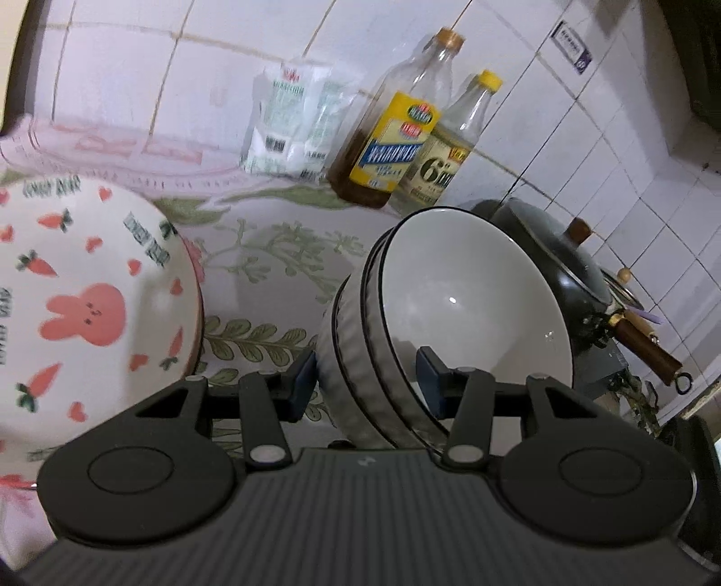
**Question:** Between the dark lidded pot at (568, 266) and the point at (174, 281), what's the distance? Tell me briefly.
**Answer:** Just about 17.5 inches.

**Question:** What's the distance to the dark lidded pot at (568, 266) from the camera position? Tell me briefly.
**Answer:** It's 15.6 inches away.

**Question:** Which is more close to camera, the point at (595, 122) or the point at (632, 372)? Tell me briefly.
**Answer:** Going with the point at (595, 122).

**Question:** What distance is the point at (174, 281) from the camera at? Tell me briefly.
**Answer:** The depth is 6.7 inches.

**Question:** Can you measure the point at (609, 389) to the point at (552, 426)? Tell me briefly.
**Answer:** About 36.0 inches apart.

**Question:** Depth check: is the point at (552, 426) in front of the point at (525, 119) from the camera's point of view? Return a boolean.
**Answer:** True

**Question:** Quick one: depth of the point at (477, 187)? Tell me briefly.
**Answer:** Somewhere near 22.6 inches.

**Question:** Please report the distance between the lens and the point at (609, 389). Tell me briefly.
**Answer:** Somewhere near 27.2 inches.

